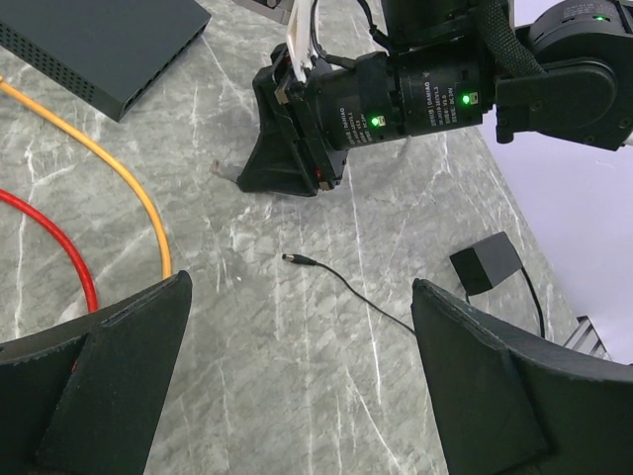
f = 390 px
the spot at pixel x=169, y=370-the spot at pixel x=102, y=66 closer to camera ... The spot at pixel x=169, y=370.
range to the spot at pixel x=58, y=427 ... 7.4 cm.
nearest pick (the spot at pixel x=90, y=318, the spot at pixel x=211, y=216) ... The spot at pixel x=90, y=318.
